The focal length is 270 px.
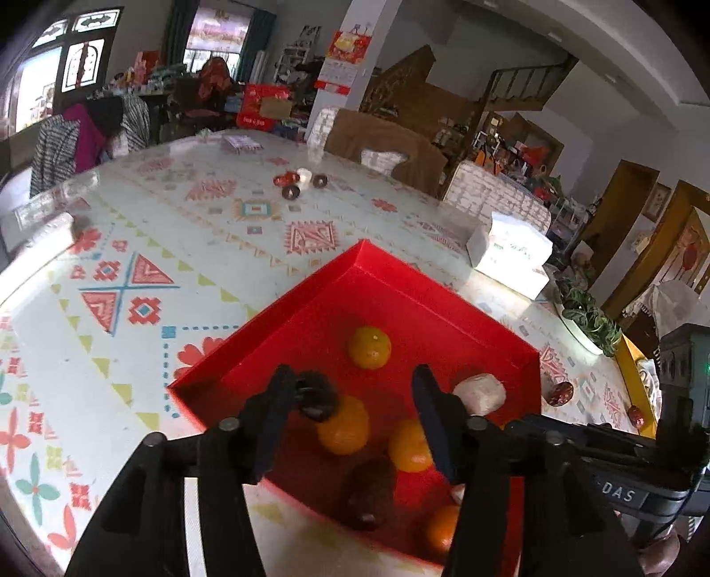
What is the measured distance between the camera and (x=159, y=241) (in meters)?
0.233

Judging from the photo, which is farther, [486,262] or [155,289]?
[486,262]

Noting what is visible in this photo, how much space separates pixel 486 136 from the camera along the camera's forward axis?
7.013 ft

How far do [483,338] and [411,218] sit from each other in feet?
0.924

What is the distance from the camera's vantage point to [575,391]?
0.268 m

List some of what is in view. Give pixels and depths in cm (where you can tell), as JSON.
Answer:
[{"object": "red tray", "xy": [364, 266], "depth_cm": 29.2}, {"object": "blurred dark date", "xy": [317, 397]}]

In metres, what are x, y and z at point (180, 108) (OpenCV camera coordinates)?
(-1.955, -2.144, 2.041)

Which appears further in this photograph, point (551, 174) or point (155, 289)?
point (551, 174)

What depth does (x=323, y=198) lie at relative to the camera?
0.418 metres

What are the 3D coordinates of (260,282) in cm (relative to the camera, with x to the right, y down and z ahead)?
(-8.5, -1.5, 23.9)

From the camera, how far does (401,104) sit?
10.005 feet

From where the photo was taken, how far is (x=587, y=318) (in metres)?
0.367

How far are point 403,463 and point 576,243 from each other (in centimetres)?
419.6

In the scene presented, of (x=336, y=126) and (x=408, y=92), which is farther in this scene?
(x=408, y=92)

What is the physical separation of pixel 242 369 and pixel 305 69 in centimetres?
294.6

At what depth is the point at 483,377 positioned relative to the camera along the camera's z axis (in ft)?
0.637

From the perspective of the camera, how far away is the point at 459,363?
239mm

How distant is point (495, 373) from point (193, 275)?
1.007 feet
